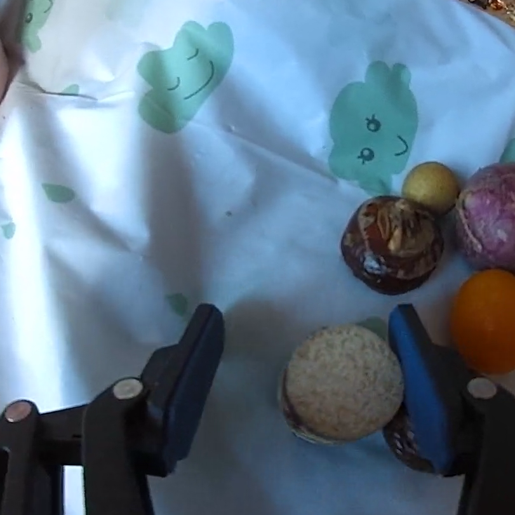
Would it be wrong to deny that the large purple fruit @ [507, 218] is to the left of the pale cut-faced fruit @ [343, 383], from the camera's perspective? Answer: no
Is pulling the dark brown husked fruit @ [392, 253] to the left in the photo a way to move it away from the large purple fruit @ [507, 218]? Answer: yes
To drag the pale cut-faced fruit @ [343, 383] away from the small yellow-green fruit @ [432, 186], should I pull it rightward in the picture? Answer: no
